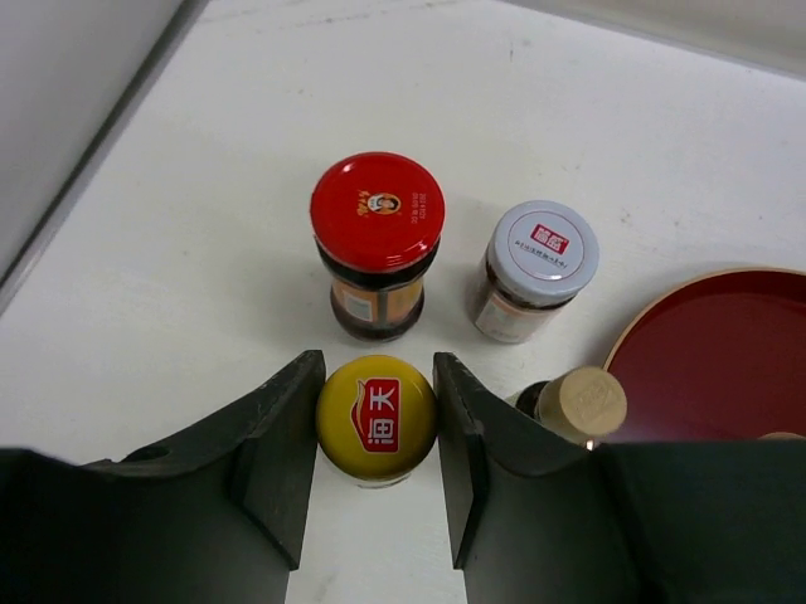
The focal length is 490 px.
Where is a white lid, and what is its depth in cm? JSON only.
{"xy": [544, 248], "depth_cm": 27.8}
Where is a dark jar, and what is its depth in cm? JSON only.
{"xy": [375, 204], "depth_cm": 23.8}
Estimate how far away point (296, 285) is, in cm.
36.8
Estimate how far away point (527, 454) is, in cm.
7.1
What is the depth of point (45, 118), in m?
0.404
